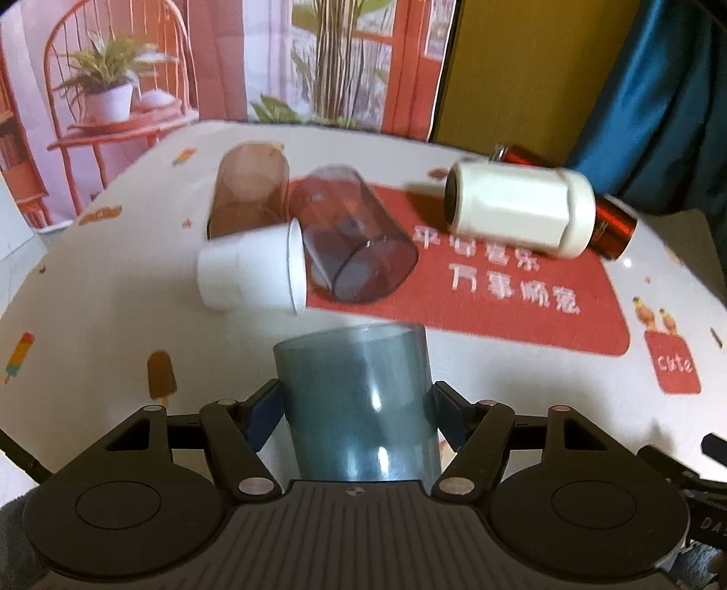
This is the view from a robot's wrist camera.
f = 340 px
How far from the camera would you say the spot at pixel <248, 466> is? 0.066 m
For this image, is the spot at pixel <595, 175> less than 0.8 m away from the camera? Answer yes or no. Yes
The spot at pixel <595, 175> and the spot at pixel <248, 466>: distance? 0.616 m
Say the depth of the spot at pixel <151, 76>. 0.476 m
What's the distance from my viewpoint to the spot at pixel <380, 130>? 0.633 m
